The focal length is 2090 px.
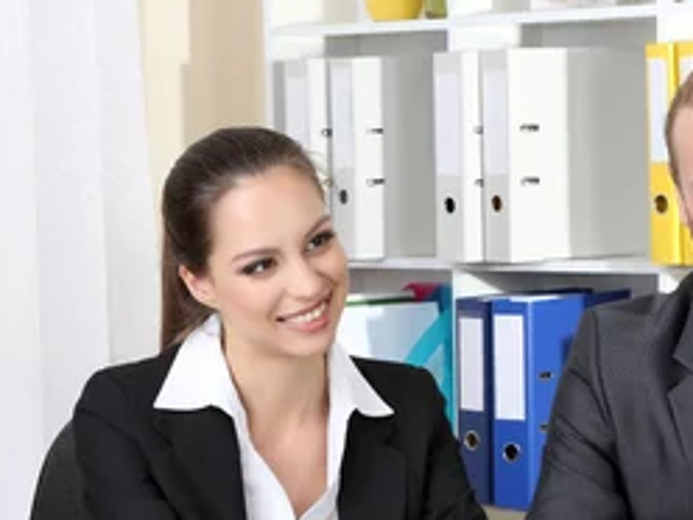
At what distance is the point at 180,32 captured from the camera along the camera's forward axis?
442 cm

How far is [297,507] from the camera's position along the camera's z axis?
99.7 inches

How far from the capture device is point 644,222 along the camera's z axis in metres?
3.97

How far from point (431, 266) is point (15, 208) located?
794mm

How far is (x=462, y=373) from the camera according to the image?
12.8 feet

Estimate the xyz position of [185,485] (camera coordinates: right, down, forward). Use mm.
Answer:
(-191, 267, 2476)

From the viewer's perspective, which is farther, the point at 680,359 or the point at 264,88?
the point at 264,88

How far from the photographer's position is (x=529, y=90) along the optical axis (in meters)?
3.81

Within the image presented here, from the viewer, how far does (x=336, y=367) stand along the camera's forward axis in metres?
2.58

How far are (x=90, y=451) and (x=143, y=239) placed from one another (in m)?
1.61

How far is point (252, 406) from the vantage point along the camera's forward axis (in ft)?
8.47

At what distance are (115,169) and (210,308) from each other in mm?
1404

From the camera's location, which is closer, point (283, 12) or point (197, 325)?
point (197, 325)

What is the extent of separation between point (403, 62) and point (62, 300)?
2.61 ft

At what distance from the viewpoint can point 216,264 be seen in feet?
8.55

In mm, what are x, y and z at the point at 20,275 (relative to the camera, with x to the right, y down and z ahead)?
(-609, 29, 3916)

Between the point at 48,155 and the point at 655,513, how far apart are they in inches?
70.8

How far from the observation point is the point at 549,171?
3.84 m

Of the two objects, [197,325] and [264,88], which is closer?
[197,325]

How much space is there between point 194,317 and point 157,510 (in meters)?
0.39

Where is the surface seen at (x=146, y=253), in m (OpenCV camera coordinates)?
(-0.39, -0.01, 4.13)
